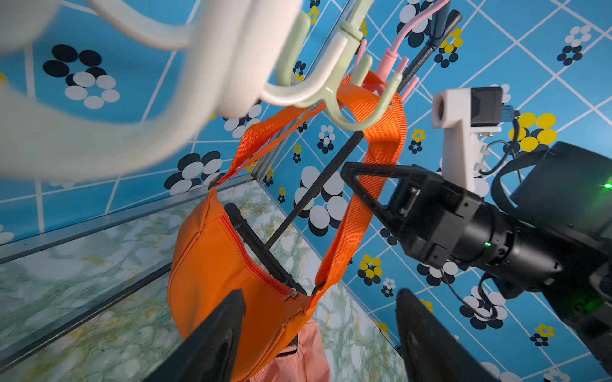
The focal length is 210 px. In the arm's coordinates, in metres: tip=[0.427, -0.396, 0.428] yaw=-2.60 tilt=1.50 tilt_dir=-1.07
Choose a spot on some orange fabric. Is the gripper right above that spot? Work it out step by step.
Orange fabric: pixel (213, 267)
Going straight down, the gripper lands: below the image
Error right in the image: about -0.027 m
Error up in the image: about 0.149 m
Image right, in the arm's axes = (cos(yaw), sin(yaw)) = (cos(-2.60), sin(-2.60)) = (-0.857, -0.516)
Image up, in the arm's axes = (-sin(yaw), cos(yaw)) = (0.516, -0.857)
Move = error right * image right + error up * image up = -0.027 * (-0.857, -0.516) + 0.149 * (0.516, -0.857) = (0.100, -0.114) m
Goal = tip + move = (0.427, -0.396) + (0.100, -0.114) = (0.527, -0.510) m
Distance to move = sqrt(0.100^2 + (-0.114)^2) = 0.152 m
Lined up (within 0.02 m)? 0.152 >= 0.02, so no
